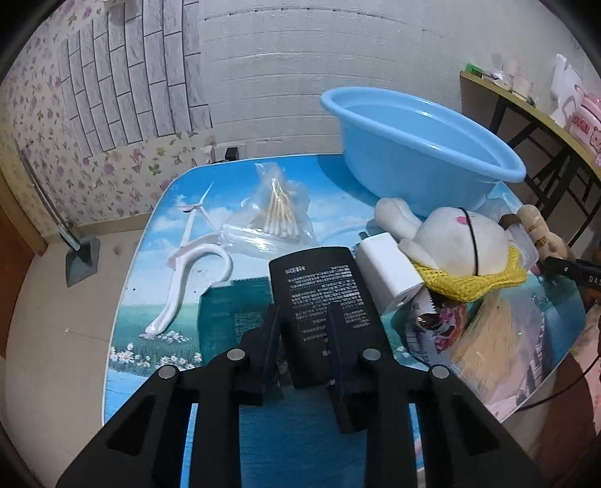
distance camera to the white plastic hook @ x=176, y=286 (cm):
15.7
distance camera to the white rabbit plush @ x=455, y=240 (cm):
12.7
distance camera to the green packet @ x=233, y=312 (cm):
15.0
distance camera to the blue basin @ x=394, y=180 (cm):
19.3
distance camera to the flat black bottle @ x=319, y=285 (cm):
13.4
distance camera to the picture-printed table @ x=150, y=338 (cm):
13.7
